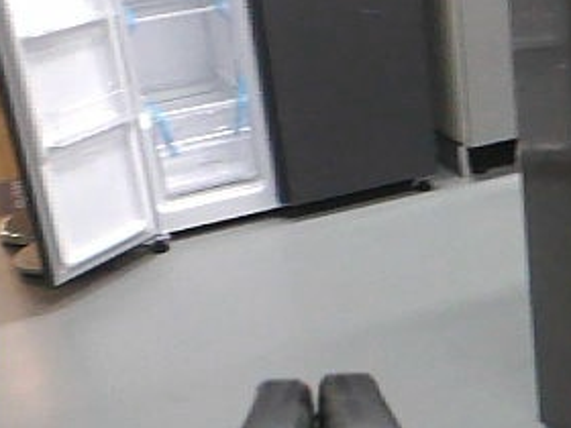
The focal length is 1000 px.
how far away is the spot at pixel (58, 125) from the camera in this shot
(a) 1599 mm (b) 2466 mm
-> b
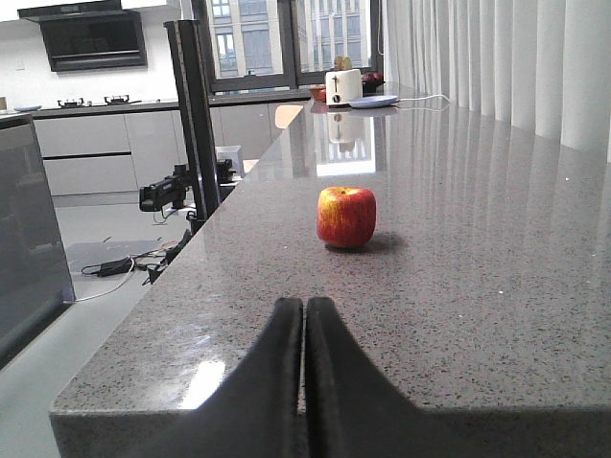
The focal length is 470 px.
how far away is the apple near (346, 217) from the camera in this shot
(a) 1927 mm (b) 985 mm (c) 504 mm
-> c
